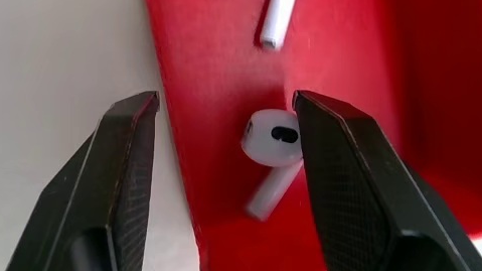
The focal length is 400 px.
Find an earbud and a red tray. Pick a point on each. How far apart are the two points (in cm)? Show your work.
Earbud: pixel (271, 143), depth ≈ 11.5 cm
Red tray: pixel (394, 35), depth ≈ 12.9 cm
Gap across the image ≈ 5.4 cm
Depth gap = 12.9 − 11.5 = 1.4 cm
Distance = √(gap across the image² + depth gap²) = √(5.4² + 1.4²) = 5.6 cm
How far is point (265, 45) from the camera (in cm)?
12.0
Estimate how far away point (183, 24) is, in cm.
12.1
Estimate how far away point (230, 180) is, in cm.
11.7
